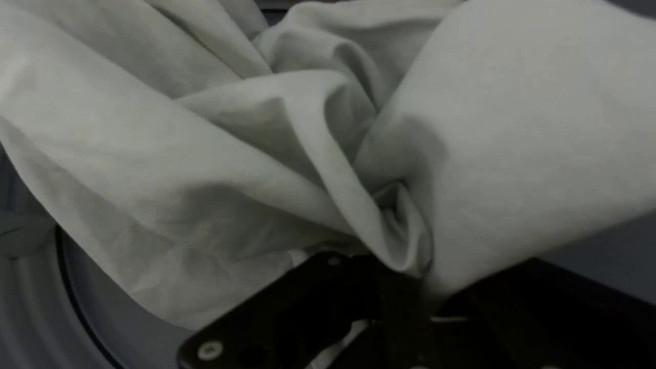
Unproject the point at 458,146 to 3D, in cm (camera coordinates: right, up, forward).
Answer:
(3.3, 1.0, 9.6)

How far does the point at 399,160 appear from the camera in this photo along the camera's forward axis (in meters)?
0.117

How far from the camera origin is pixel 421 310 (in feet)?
0.297

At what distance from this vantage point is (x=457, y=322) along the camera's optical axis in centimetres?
9.6

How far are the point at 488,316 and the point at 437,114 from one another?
52 mm

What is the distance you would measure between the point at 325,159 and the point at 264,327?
48 millimetres

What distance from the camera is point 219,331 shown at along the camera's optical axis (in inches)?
3.52

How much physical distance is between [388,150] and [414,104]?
17 mm

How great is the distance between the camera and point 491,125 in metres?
0.093

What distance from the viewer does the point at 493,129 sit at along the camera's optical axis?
0.092m

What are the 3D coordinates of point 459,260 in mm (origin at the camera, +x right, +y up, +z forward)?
(36, -21, 104)

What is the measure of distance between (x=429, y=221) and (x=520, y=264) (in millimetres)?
33

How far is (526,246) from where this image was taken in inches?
3.71

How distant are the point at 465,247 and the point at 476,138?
29 mm

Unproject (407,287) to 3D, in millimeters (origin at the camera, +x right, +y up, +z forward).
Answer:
(20, -27, 99)

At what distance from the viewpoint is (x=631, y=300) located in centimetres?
10.0

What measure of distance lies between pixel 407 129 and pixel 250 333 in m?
0.068

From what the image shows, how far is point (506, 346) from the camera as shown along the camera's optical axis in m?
0.077
